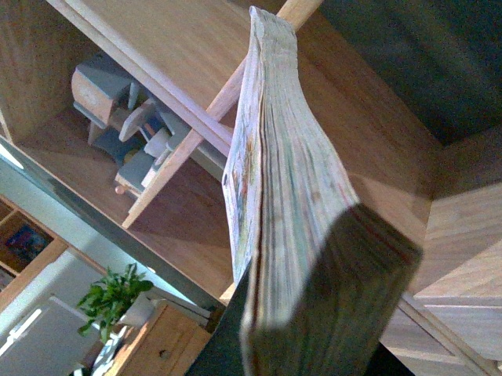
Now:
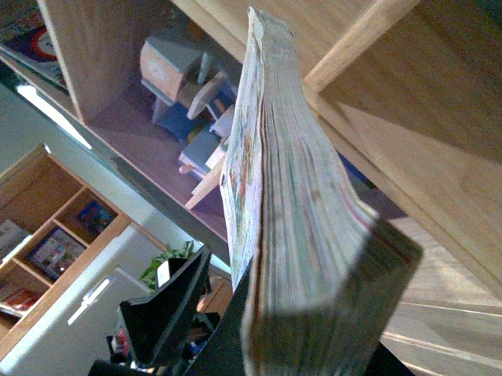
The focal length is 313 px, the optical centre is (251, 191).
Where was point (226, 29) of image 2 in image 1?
[140, 67]
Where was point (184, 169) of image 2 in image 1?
[120, 189]
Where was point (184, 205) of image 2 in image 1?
[121, 225]
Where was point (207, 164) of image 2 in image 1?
[142, 183]
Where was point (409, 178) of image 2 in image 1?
hidden
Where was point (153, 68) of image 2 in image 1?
[84, 93]
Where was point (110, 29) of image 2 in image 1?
[41, 54]
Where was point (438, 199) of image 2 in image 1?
hidden
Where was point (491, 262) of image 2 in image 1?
hidden
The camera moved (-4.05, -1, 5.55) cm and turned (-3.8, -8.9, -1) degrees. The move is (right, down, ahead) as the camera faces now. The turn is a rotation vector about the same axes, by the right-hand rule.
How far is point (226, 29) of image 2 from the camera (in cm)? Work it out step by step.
In image 1: (140, 67)
Lens distortion: small
Without the rotation = (140, 67) rotated by (3.8, 8.9, 1) degrees = (192, 47)
Shift in x = 192 − 226 = -34 px
Pixels from centre = 192 − 251 = -59 px
Depth = (focal length × move right − pixels from centre × move ahead) ÷ shift = (313 × (-4.05) − (-59) × 5.55) ÷ (-34) = (-1267.65 − (-327.45)) ÷ (-34) = -940.2 ÷ (-34) = 27.7 cm
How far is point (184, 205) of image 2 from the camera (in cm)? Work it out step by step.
In image 1: (121, 225)
Lens distortion: small
Without the rotation = (121, 225) rotated by (3.8, 8.9, 1) degrees = (175, 201)
Shift in x = 175 − 184 = -9 px, too small to triangulate
Estimated depth ≈ 82.0 cm
